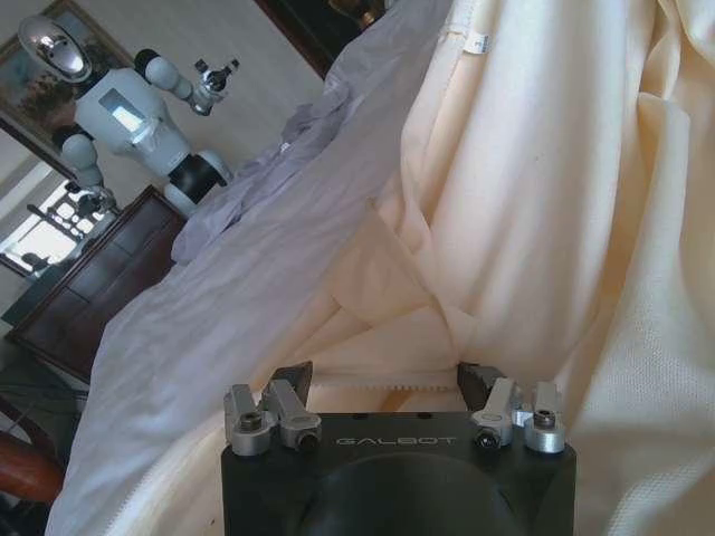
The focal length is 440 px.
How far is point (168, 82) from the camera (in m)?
1.699
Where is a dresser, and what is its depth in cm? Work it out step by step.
Position in the image: (60, 324)
Edges: (39, 357), (158, 193)
Apparent size = √((158 − 39)² + (357 − 193)²) = 203 px
True size ≈ 115.6 cm
Distance from the camera = focal length × true size / apparent size = 440 × 115.6 / 203 = 250.6 cm
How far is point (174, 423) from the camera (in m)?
0.447
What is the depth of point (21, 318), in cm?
240.8
